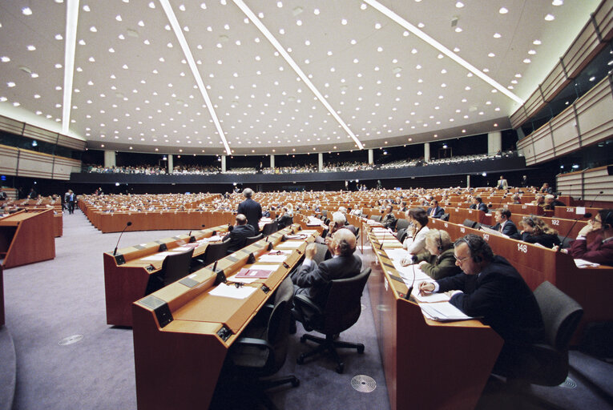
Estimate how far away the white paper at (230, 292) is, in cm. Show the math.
Edges: (209, 292), (257, 288)
Actual size ≈ 37.7 cm
Size in pixels = √((257 - 209)² + (292 - 288)²) = 48 px
Focal length ≈ 260 px
Distance = focal length · actual size / size in pixels = 260 · 37.7 / 48 = 204.2 cm
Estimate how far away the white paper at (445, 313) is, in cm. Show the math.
Edges: (418, 303), (473, 319)
Actual size ≈ 36.3 cm
Size in pixels = √((473 - 418)² + (319 - 303)²) = 57 px
Distance = focal length · actual size / size in pixels = 260 · 36.3 / 57 = 165.6 cm
